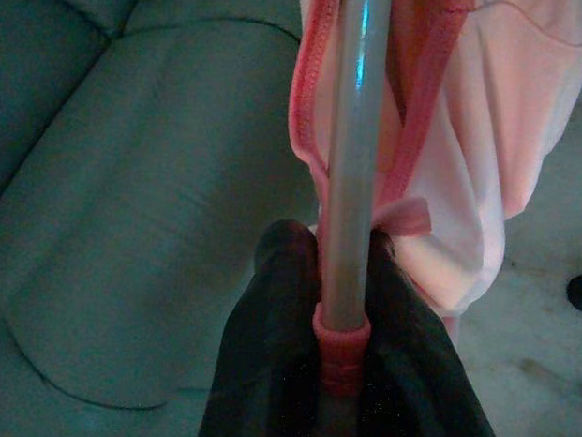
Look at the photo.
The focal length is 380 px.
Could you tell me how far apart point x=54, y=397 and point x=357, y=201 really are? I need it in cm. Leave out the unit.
48.7
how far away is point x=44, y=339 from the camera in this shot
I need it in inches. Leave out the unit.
17.2
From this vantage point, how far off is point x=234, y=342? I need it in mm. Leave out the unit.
60
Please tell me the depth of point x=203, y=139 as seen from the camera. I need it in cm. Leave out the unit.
48.5
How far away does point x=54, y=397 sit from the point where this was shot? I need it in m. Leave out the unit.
0.414
